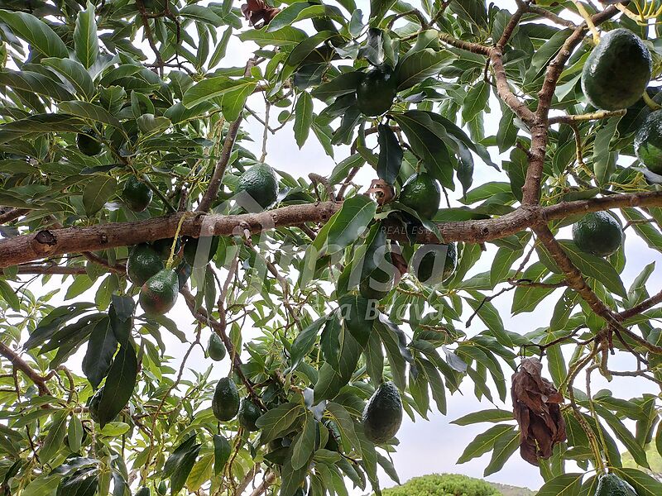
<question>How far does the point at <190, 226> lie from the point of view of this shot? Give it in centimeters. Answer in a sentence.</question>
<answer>Along the camera's viewing axis, the point at <190, 226> is 104.7cm out.</answer>
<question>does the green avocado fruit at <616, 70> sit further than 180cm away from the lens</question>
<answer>No.</answer>
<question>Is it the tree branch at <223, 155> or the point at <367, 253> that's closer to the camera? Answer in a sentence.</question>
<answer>Checking the tree branch at <223, 155> against the point at <367, 253>, the one with less depth is the point at <367, 253>.</answer>
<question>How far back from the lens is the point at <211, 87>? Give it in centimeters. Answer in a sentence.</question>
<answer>In camera coordinates, the point at <211, 87> has a depth of 97.9cm.</answer>
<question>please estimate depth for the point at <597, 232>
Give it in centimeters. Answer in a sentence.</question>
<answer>From where the picture was taken, the point at <597, 232> is about 105.9cm away.</answer>
